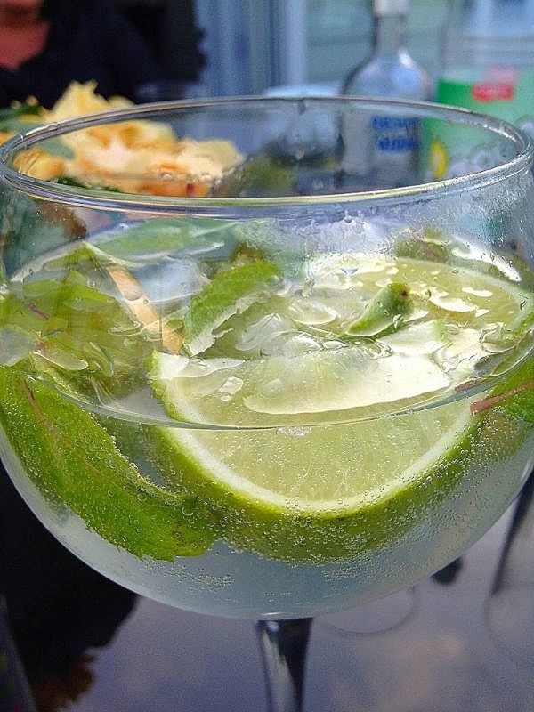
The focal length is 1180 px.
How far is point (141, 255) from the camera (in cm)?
26.0
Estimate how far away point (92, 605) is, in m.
0.319
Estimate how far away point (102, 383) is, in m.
0.219
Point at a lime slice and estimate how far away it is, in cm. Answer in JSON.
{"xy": [319, 480], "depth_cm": 20.4}
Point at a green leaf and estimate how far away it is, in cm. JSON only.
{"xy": [167, 238], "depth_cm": 25.6}
